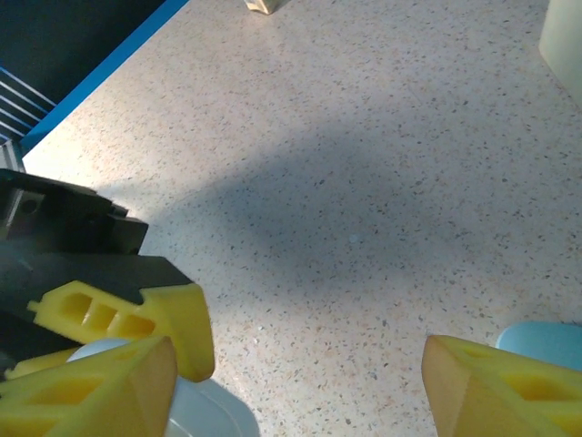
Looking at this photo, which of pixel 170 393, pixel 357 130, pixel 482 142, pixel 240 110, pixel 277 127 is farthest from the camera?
pixel 240 110

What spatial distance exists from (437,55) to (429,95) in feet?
0.147

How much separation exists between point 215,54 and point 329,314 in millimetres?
362

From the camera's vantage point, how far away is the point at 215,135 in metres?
0.405

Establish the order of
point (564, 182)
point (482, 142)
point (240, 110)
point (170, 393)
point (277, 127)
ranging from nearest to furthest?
point (170, 393) → point (564, 182) → point (482, 142) → point (277, 127) → point (240, 110)

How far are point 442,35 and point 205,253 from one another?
0.312 meters

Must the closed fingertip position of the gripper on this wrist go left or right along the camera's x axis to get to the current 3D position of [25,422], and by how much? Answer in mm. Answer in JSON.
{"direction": "left", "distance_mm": 45}

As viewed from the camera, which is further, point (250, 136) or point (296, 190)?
point (250, 136)

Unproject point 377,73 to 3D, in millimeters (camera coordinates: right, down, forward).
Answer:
(85, -148, 353)

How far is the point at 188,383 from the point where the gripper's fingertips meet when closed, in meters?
0.032

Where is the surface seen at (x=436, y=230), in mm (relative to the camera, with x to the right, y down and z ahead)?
(113, 7, 278)

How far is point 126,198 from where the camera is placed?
1.383ft

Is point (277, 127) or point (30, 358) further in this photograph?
point (277, 127)

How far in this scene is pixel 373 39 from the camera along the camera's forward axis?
0.370m

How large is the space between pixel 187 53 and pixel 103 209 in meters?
0.393

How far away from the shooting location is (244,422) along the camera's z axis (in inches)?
3.94

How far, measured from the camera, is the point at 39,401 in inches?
2.55

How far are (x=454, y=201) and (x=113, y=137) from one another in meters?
0.429

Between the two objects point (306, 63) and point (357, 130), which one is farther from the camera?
point (306, 63)

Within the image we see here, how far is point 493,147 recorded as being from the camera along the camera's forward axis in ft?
0.933

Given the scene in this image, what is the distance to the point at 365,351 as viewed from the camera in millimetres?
266

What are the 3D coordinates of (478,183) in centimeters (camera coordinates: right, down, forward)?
(14.7, -3.1, 27.9)

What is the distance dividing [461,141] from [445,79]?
6.8cm

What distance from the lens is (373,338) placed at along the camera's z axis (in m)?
0.267

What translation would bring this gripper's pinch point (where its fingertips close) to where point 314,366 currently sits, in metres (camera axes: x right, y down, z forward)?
(0.016, 0.077, 0.182)

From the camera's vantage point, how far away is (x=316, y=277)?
0.987 ft

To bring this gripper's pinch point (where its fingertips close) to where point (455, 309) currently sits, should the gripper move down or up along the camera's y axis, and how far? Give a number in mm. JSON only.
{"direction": "down", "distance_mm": 28}
